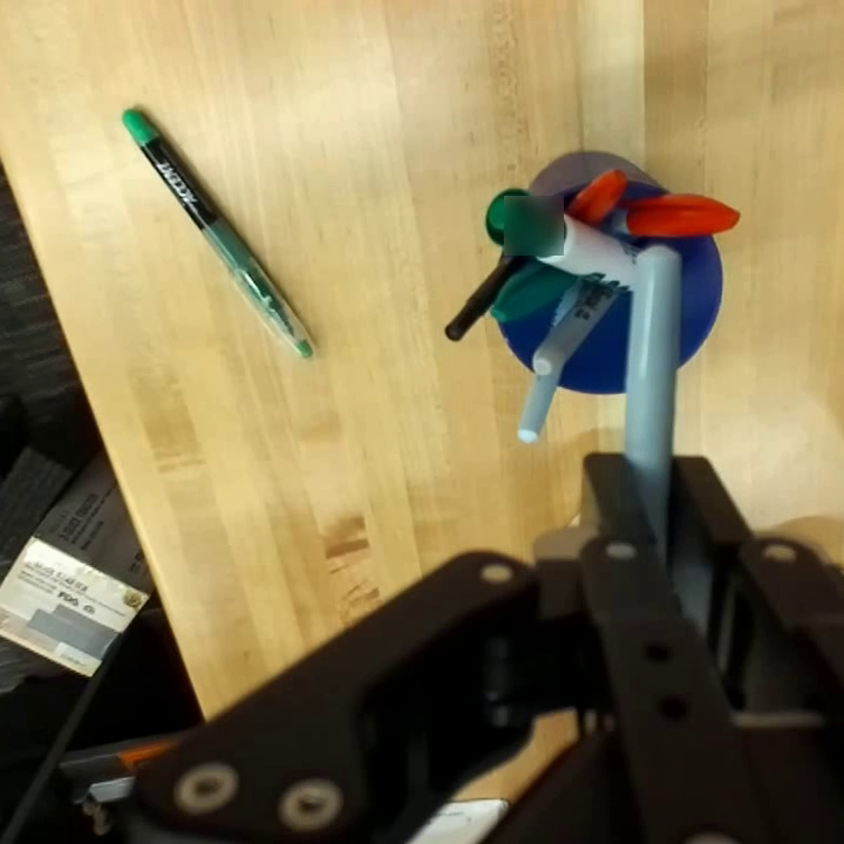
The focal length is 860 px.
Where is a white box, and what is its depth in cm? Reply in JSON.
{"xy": [73, 593], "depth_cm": 132.8}
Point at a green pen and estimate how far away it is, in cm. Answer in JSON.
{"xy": [250, 277], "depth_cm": 39.9}
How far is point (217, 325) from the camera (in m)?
0.427
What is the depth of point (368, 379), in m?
0.437
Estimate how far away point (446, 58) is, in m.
0.362
